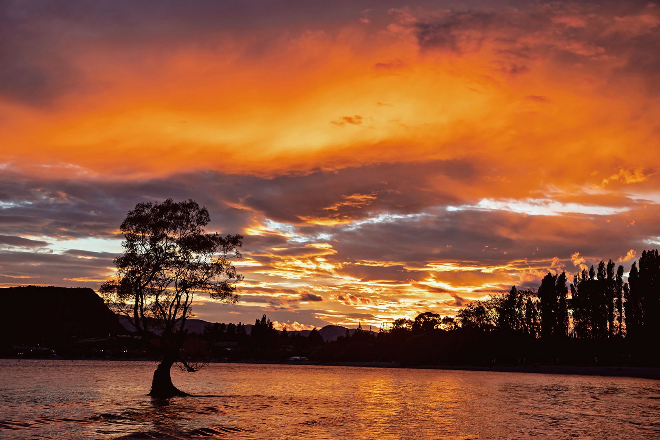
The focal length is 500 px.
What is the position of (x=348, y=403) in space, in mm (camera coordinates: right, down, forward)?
(2793, 27058, 74312)

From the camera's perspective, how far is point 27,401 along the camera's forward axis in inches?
2689

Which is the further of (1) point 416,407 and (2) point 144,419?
(1) point 416,407

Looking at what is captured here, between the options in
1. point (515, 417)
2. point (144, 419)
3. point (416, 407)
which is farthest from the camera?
point (416, 407)

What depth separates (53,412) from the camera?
54000 mm

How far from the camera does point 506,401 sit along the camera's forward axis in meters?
77.8

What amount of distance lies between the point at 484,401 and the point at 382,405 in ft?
60.2

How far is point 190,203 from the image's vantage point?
6166 cm

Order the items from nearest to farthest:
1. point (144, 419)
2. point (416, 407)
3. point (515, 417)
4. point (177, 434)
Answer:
1. point (177, 434)
2. point (144, 419)
3. point (515, 417)
4. point (416, 407)

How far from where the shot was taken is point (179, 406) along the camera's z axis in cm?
5650

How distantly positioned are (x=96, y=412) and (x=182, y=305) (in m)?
14.4

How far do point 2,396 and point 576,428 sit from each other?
78503mm

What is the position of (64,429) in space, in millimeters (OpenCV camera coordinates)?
(-21375, 16855, 40531)

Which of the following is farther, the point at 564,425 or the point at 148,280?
the point at 148,280

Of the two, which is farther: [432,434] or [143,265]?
[143,265]

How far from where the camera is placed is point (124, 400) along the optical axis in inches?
2692

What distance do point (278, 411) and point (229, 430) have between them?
18755 millimetres

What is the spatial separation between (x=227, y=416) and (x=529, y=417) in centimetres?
3292

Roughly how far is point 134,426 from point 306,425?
49.7 ft

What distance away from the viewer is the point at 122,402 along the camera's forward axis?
6506 cm

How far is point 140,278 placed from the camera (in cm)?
5891

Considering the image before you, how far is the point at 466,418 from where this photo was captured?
2203 inches

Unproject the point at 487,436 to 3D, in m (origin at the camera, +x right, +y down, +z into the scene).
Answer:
(13.17, 18.04, 42.06)
